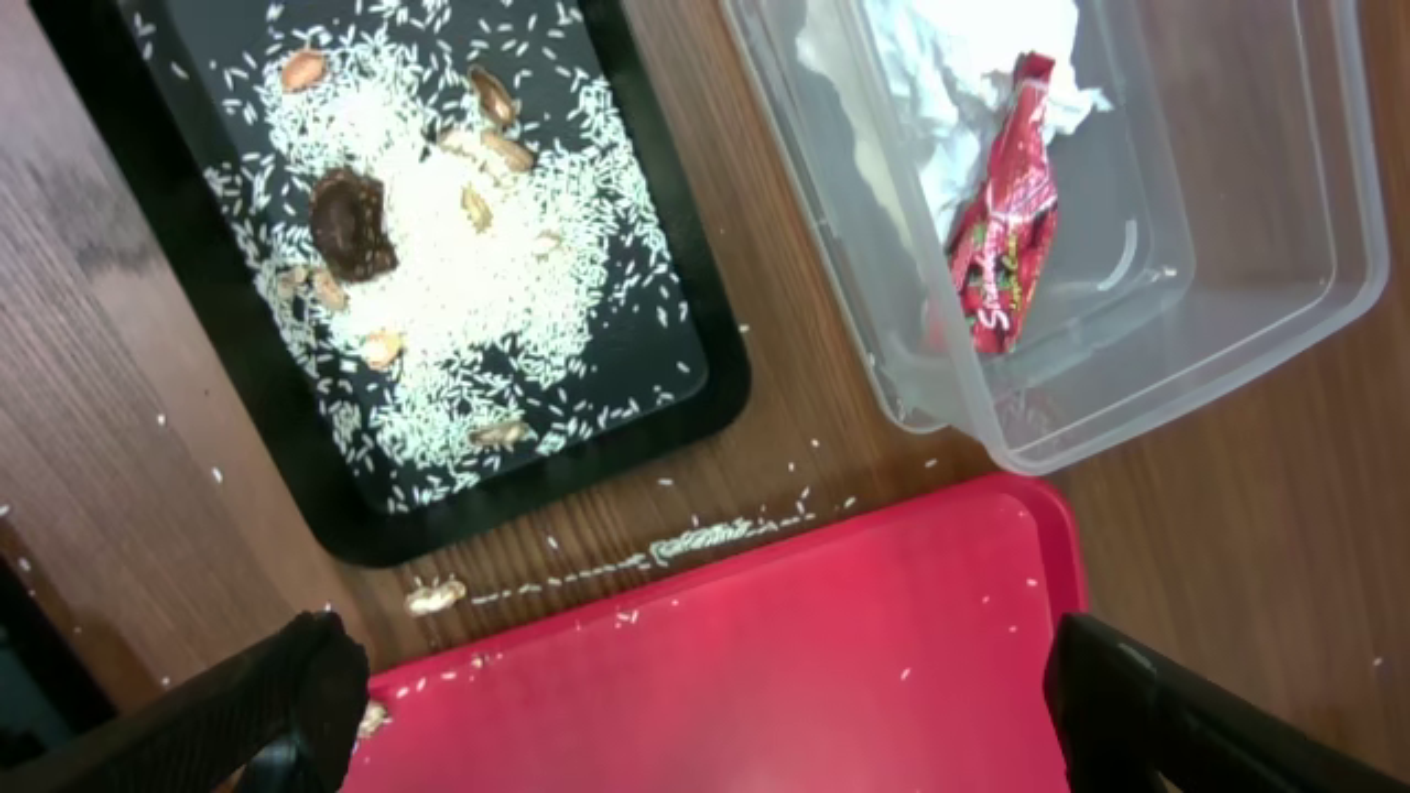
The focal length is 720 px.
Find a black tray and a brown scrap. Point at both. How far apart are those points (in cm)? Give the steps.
Black tray: pixel (695, 408), depth ≈ 33.8 cm
Brown scrap: pixel (435, 593), depth ≈ 33.0 cm
Offset in the image plane ≈ 14.8 cm
Depth offset = 33.8 - 33.0 = 0.8 cm
Total distance = √(offset in the image plane² + depth offset²) = √(14.8² + 0.8²) = 14.8 cm
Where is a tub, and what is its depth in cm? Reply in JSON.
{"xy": [1237, 331], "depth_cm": 29.7}
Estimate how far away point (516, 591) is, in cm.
33.9
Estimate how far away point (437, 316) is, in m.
0.31
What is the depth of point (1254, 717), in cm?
6.5
